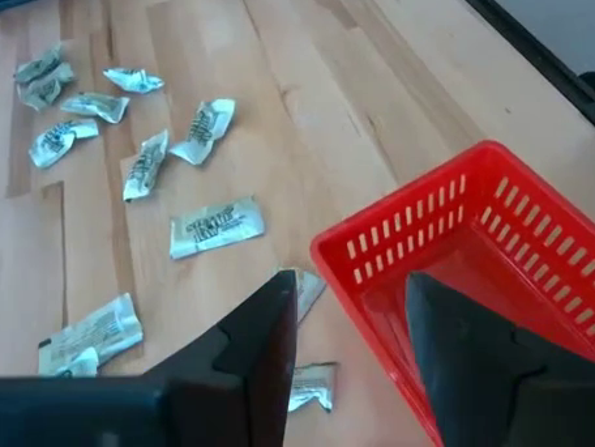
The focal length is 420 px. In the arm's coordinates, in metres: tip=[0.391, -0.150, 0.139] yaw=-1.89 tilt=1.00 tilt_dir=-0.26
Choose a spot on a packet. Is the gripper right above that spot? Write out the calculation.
Packet: at (213, 115)
Going straight down, the gripper lands at: (360, 407)
Offset right in the picture ≈ -0.098 m
Offset up in the picture ≈ 0.204 m
Picture right, in the arm's axes = (cos(yaw), sin(yaw)) = (cos(-1.89), sin(-1.89)) = (-0.314, -0.949)
Picture up, in the arm's axes = (-sin(yaw), cos(yaw)) = (0.949, -0.314)
Move = offset right × picture right + offset up × picture up = -0.098 × (-0.314, -0.949) + 0.204 × (0.949, -0.314) = (0.224, 0.029) m
Goal = tip + move = (0.391, -0.150) + (0.224, 0.029) = (0.615, -0.121) m
Distance to move = √(0.224² + 0.029²) = 0.226 m
Lined up (within 0.02 m)? 0.226 ≥ 0.02, so no
